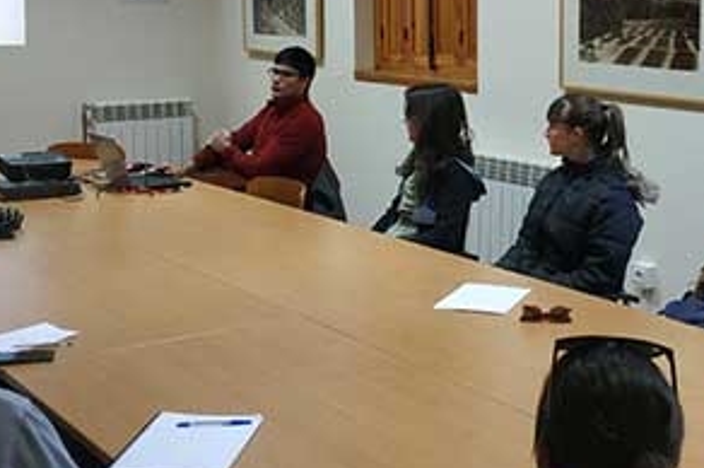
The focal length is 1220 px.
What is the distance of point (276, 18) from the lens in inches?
296

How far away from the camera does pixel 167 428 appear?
7.68ft

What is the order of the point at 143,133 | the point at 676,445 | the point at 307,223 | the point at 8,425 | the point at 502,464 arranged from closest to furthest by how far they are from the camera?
1. the point at 676,445
2. the point at 8,425
3. the point at 502,464
4. the point at 307,223
5. the point at 143,133

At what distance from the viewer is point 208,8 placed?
823 cm

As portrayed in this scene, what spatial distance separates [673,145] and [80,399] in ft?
10.1

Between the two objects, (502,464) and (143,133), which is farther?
(143,133)

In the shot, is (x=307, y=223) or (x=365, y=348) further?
(x=307, y=223)

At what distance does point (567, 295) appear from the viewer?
323cm

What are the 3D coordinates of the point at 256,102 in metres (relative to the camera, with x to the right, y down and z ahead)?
(-0.60, -0.84, 7.84)

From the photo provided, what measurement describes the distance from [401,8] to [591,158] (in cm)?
322

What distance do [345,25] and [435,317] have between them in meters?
4.12

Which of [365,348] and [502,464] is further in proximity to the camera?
[365,348]

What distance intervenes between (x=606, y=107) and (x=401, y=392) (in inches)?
63.8

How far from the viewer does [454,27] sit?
254 inches

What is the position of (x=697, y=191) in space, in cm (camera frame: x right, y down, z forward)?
(140, -17, 485)

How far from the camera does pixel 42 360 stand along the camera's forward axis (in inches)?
111

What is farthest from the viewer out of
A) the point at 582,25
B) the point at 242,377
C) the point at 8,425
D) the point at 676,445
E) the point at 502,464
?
the point at 582,25

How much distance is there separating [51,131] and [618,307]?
17.5 ft

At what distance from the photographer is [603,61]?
521 centimetres

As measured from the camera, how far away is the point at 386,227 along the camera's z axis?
4.82m

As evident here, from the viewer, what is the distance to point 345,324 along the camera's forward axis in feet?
10.0

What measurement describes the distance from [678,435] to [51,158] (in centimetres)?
434

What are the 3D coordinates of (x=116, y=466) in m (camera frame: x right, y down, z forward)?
(-0.40, 0.39, 2.18)
